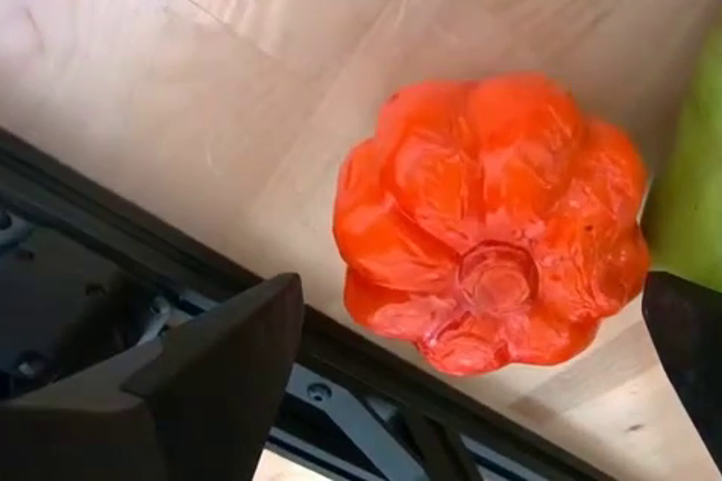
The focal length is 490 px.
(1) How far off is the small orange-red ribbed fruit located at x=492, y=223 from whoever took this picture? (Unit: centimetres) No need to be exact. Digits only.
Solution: 9
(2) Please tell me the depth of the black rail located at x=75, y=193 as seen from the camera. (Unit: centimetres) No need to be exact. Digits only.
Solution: 16
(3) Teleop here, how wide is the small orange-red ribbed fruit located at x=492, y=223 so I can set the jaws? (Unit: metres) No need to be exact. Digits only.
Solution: 0.06
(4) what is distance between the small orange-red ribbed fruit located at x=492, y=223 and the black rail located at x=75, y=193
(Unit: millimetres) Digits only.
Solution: 145
